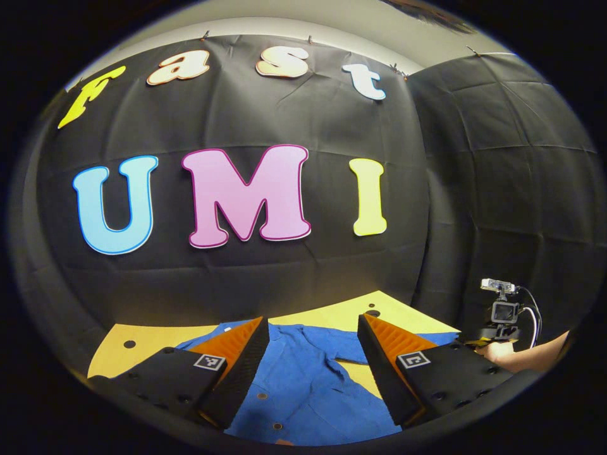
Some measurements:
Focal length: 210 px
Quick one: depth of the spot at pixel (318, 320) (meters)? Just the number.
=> 0.596
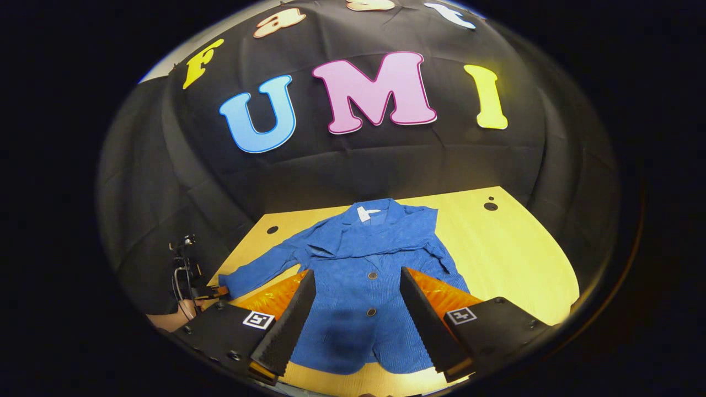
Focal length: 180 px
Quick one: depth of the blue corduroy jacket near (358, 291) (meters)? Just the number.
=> 0.330
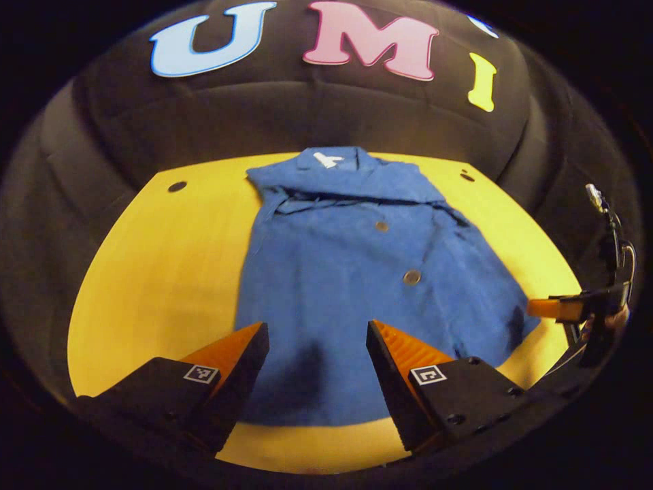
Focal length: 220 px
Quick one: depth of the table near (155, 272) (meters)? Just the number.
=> 0.254
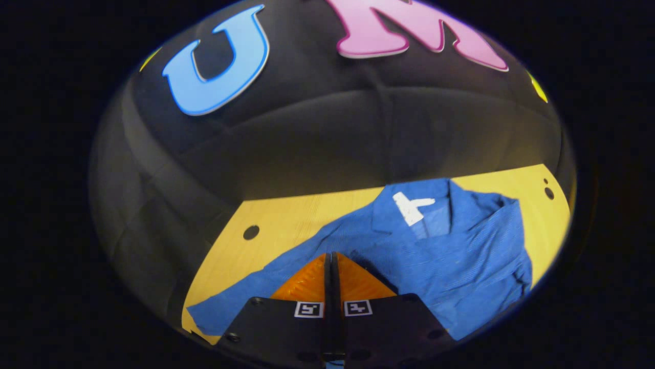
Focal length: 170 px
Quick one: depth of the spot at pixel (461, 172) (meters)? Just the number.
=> 0.301
